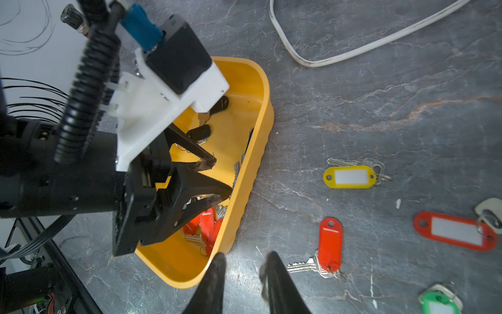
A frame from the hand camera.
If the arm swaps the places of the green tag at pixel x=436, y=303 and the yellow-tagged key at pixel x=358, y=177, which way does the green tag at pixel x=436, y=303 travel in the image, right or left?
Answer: left
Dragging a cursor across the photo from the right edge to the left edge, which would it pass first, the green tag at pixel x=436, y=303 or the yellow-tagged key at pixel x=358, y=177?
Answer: the green tag
